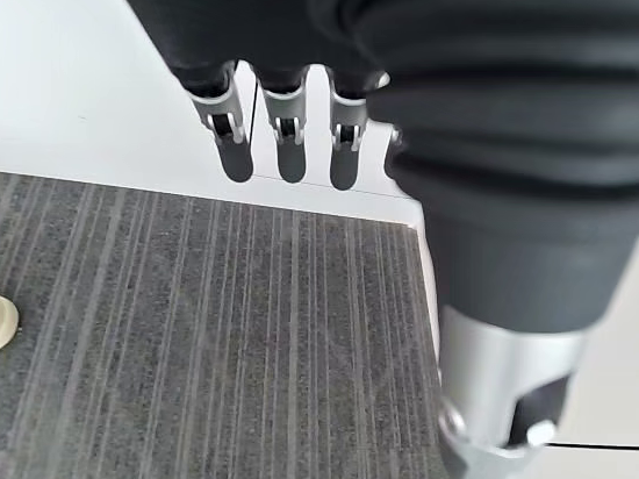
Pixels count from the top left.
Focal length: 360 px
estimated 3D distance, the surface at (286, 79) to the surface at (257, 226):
595 mm.
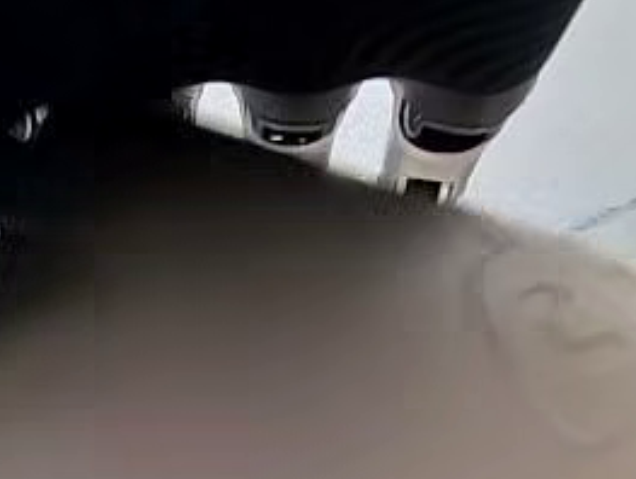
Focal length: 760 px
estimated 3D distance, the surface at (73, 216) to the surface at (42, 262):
6 mm.
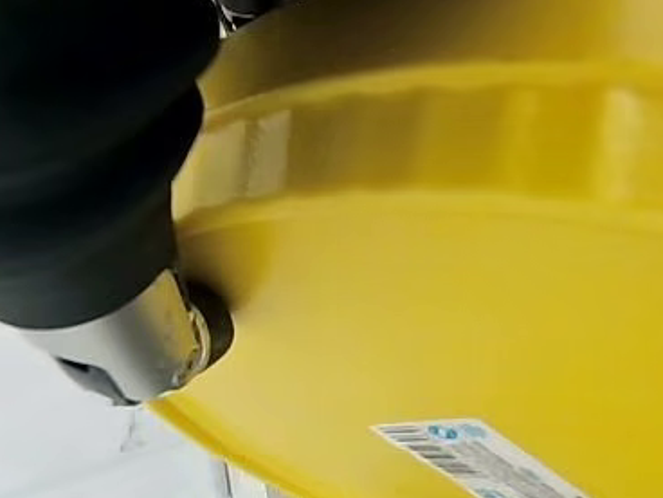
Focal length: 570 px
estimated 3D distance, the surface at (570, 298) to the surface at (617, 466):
71 mm.
